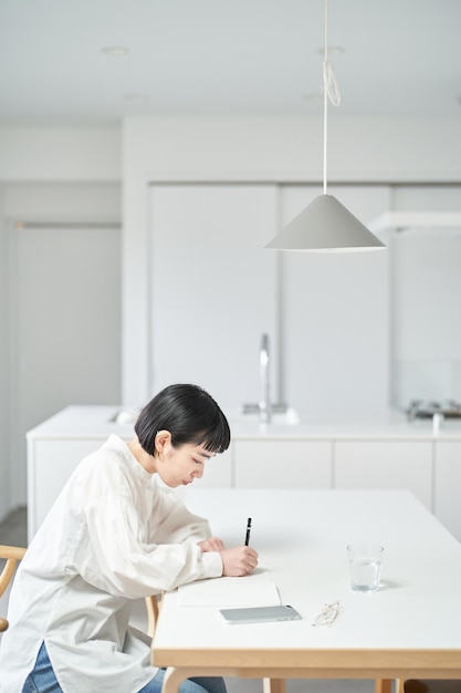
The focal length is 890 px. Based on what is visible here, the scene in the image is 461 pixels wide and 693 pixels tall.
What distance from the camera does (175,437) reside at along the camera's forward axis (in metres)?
2.00

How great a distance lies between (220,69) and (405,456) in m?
1.99

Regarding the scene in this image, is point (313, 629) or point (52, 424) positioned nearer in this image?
point (313, 629)

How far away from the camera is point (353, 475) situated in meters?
3.91

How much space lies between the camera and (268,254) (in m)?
5.37

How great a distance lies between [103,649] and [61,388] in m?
4.48

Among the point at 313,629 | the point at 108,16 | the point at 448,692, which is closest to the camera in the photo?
the point at 313,629

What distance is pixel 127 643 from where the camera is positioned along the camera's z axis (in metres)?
2.00

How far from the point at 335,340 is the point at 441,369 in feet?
2.27

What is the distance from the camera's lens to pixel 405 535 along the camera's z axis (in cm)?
243

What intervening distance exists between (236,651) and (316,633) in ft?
0.55

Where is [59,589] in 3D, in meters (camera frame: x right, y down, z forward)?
(-0.36, 0.51, 1.88)

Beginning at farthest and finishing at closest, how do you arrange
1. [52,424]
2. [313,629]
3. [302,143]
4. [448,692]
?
[302,143] > [52,424] > [448,692] > [313,629]

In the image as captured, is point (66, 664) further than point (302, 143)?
No

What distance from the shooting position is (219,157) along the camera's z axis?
5.29 metres

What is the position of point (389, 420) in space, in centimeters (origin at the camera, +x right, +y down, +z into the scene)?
(77, 35, 431)

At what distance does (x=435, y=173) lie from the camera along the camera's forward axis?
17.5 ft

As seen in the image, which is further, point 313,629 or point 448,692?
point 448,692

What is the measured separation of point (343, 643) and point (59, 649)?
1.95ft

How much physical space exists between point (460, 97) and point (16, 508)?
3889mm

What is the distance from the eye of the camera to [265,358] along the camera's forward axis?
14.0 ft

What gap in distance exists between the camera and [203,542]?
216cm

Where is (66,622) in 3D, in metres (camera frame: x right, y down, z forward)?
(-0.34, 0.57, 1.86)
